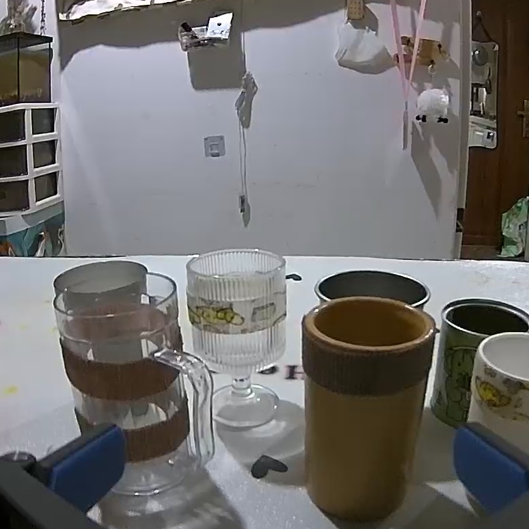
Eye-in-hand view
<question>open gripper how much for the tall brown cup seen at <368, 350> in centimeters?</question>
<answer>6cm</answer>
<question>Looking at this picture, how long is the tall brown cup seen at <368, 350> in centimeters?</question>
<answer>13cm</answer>
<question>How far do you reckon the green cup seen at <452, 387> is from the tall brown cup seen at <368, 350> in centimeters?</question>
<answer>15cm</answer>
